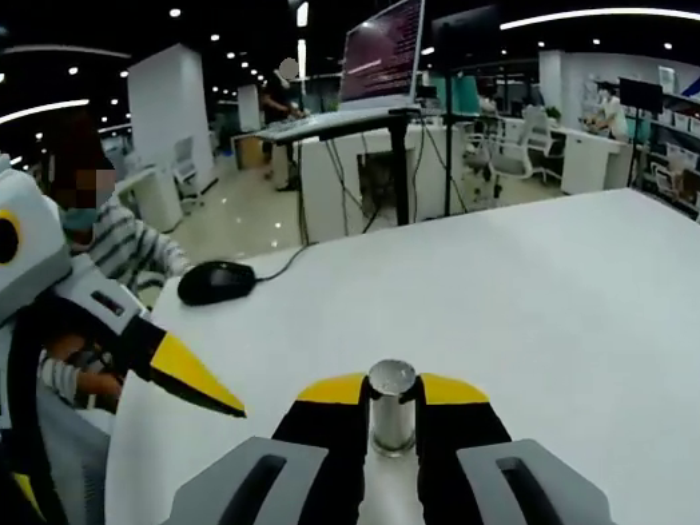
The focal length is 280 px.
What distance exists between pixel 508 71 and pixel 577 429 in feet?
21.271

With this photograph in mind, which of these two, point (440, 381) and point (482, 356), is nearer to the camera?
point (440, 381)

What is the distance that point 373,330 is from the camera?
25.3 cm

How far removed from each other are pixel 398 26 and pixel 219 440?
0.668m

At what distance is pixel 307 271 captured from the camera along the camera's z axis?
35.2 cm

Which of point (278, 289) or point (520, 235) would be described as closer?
point (278, 289)

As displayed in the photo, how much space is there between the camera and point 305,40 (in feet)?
13.306

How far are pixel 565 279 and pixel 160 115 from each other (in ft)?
13.643

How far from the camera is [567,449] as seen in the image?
0.115 meters

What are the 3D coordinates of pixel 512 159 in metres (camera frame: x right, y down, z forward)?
(1.229, -0.792, 1.810)

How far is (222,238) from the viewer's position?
2425mm

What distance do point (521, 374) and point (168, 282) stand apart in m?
0.455

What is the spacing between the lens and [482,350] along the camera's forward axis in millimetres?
211

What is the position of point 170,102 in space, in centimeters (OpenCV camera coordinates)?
(-258.2, -213.0, 286.2)

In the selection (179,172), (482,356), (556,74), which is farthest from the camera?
(556,74)

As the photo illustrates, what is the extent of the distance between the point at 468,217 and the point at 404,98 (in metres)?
0.241

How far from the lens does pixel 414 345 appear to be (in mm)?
230

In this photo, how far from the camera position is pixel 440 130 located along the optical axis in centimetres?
174.1

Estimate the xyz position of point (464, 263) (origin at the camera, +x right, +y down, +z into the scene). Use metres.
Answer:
(0.138, 0.002, 0.325)

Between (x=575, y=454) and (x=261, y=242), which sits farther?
(x=261, y=242)

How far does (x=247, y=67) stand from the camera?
431.1 cm

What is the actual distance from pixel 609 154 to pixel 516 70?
3.337 meters

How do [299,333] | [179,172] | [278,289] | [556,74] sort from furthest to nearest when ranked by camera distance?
[556,74] > [179,172] > [278,289] > [299,333]
